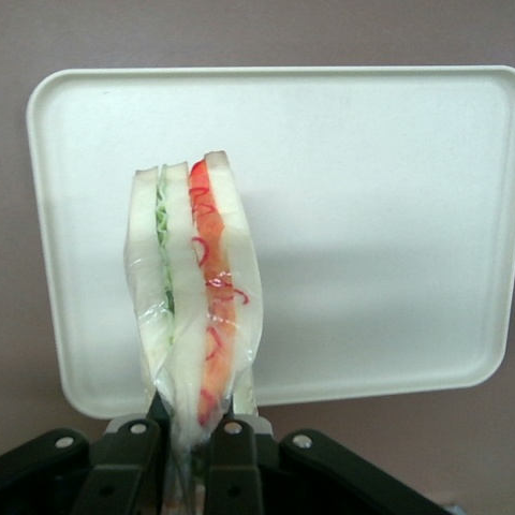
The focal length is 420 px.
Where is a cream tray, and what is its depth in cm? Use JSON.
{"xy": [376, 215], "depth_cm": 33.3}
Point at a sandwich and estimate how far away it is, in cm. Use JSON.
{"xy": [194, 290], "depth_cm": 15.3}
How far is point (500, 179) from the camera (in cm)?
33.7
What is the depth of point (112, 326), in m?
0.332
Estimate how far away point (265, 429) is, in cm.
13.3
